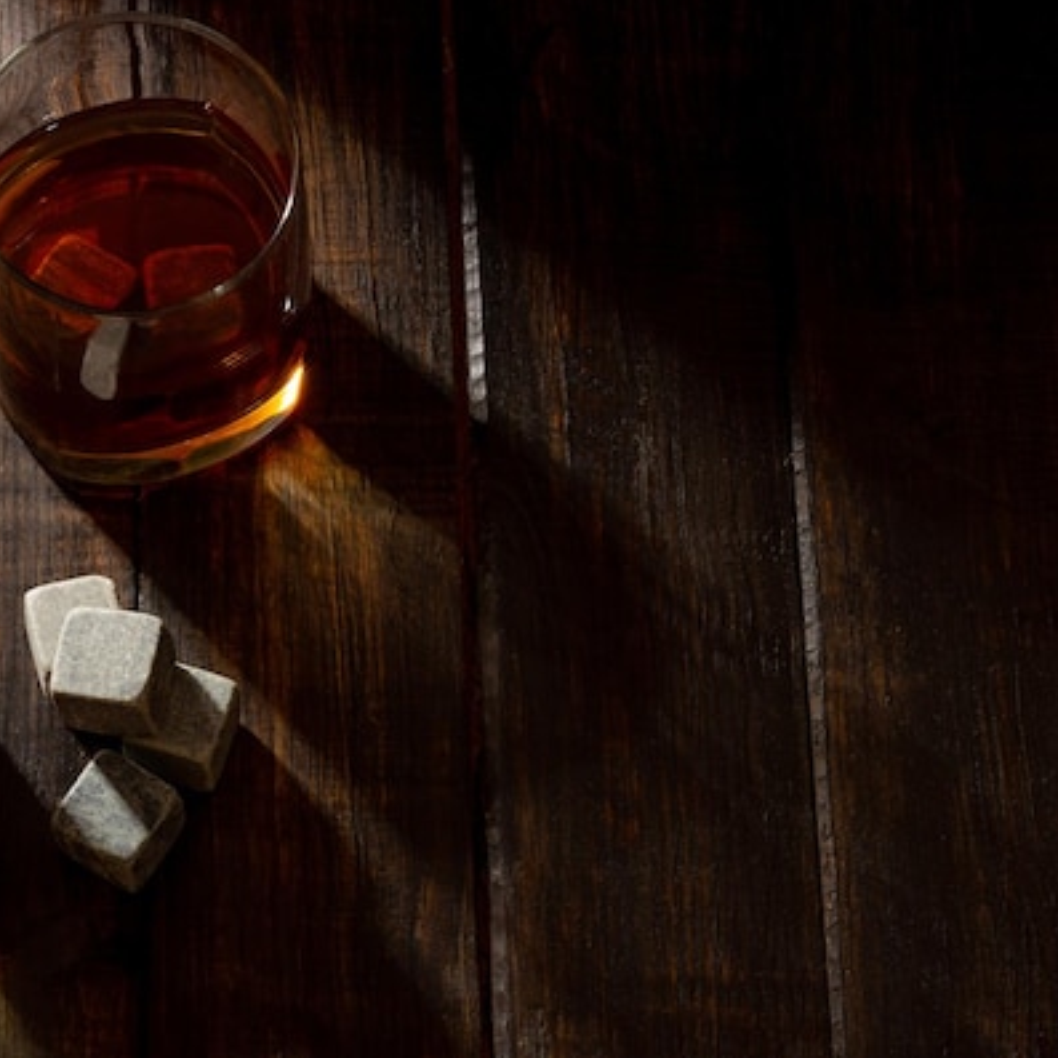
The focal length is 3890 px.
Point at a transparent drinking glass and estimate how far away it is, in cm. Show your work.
Location: (134, 249)
Edges: (118, 14), (150, 483)
Size in pixels = sqrt((150 - 118)^2 + (483 - 14)^2) = 470 px
True size ≈ 11.0 cm
Depth = focal length * true size / size in pixels = 3890 * 11.0 / 470 = 91.0 cm
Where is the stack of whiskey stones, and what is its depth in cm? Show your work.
Location: (134, 720)
Edges: (91, 576), (155, 870)
Size in pixels = sqrt((155 - 91)^2 + (870 - 576)^2) = 301 px
True size ≈ 6.9 cm
Depth = focal length * true size / size in pixels = 3890 * 6.9 / 301 = 89.2 cm
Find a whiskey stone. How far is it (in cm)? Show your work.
Location: (118, 819)
Edges: (89, 763), (150, 875)
Size in pixels = sqrt((150 - 89)^2 + (875 - 763)^2) = 128 px
True size ≈ 2.9 cm
Depth = focal length * true size / size in pixels = 3890 * 2.9 / 128 = 88.1 cm
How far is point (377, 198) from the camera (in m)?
0.95
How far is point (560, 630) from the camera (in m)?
0.93
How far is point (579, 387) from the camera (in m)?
0.94
